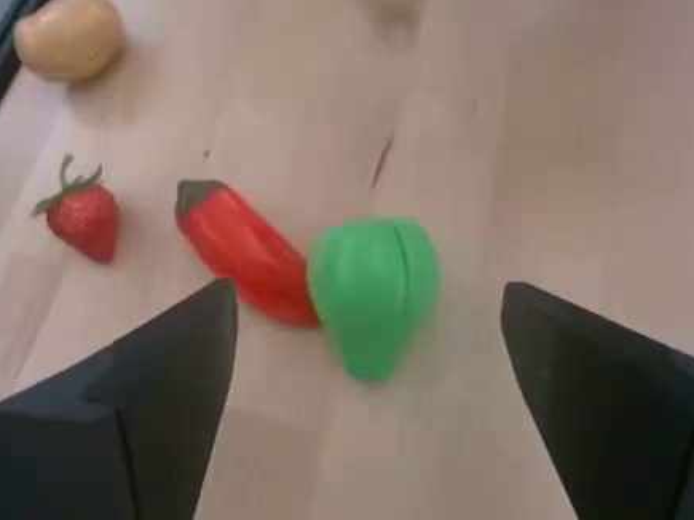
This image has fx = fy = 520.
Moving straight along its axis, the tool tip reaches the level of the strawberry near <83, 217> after 12.3 centimetres.
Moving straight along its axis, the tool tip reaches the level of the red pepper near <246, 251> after 10.1 centimetres.
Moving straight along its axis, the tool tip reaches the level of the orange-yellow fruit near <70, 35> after 19.4 centimetres.
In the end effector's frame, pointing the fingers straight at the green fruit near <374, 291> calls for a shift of 1.0 centimetres right and 2.9 centimetres down.
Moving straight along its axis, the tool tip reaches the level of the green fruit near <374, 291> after 7.1 centimetres.
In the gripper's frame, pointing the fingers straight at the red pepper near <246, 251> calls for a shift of 3.9 centimetres left and 2.7 centimetres down.
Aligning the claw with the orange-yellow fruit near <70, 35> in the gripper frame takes 14.0 centimetres left and 5.7 centimetres up.
